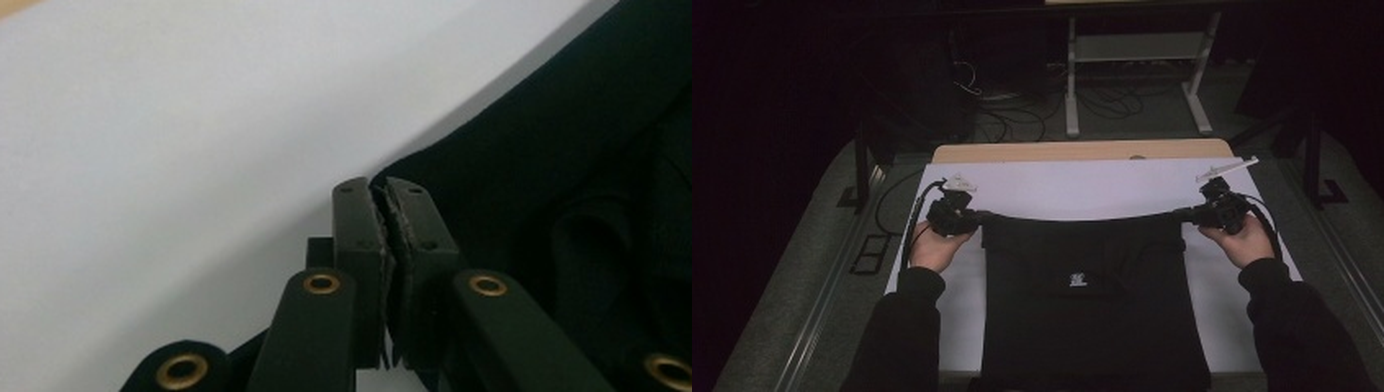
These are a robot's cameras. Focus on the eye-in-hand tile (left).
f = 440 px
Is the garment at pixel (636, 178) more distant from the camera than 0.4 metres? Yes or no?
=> No.
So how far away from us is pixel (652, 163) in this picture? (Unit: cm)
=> 21.0 centimetres.
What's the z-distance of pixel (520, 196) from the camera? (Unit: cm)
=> 19.9 centimetres.
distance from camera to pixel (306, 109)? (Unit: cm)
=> 21.8 centimetres.
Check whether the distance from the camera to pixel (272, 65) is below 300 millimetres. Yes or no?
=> Yes.
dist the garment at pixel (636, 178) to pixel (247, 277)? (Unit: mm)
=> 185 millimetres.
